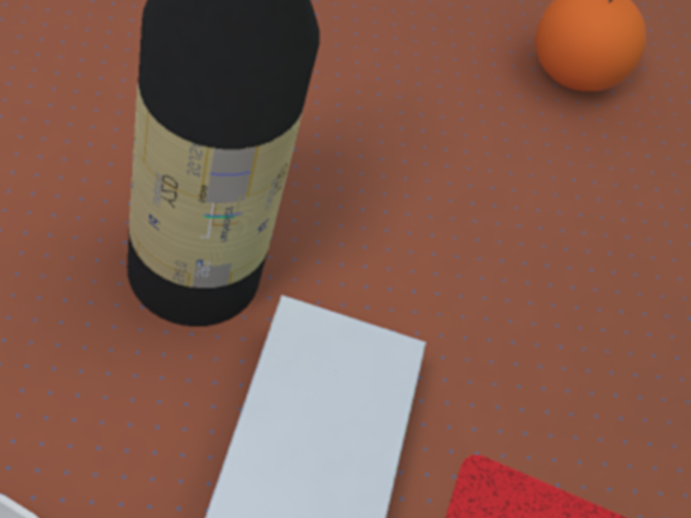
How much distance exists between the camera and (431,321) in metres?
0.594

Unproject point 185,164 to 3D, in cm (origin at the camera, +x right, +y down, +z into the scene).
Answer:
(-7.0, -4.1, 45.1)

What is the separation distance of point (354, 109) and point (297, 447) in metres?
0.265

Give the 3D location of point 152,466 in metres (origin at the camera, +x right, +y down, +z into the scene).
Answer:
(-0.096, 0.103, 0.511)

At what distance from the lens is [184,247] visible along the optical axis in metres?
0.500

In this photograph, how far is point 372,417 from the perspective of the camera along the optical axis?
0.510 metres

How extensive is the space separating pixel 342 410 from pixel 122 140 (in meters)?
0.229

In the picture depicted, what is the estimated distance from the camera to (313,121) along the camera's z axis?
664 mm

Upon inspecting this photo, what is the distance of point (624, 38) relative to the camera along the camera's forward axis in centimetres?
68.0

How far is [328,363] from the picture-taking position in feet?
1.711

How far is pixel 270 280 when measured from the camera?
587 millimetres

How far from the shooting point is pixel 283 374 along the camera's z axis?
513 mm

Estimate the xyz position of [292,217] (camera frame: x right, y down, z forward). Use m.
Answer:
(-0.032, -0.025, 0.616)

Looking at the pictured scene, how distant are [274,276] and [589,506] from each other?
0.681 feet

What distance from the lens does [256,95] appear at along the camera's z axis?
41.6 cm
